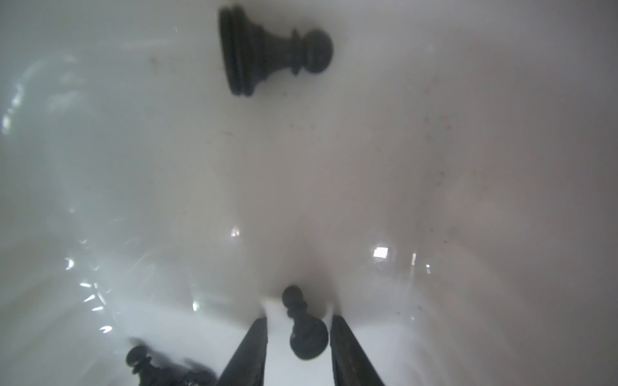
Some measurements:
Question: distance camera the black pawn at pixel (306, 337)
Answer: 0.085 m, roughly.

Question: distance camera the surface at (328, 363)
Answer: 0.108 m, roughly.

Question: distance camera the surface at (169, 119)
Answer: 0.062 m, roughly.

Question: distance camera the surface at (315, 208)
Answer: 0.073 m, roughly.

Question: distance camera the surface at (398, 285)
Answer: 0.086 m, roughly.

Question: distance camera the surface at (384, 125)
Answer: 0.062 m, roughly.

